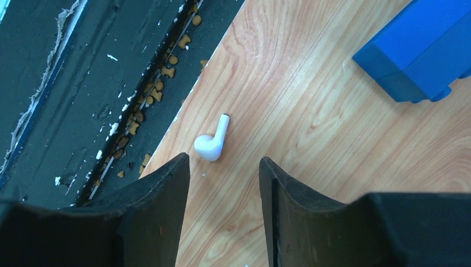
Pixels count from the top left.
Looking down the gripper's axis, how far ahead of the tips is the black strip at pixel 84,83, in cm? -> 5.7 cm.
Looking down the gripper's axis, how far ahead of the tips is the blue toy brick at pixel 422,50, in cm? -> 1.9 cm.
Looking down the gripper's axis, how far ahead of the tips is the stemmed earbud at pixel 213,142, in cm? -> 1.3 cm.
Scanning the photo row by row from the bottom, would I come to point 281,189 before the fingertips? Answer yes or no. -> Yes.
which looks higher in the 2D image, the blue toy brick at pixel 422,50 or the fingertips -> The blue toy brick at pixel 422,50.
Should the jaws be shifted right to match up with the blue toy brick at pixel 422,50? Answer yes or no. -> Yes.
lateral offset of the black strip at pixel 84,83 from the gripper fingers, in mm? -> Left: 104 mm.
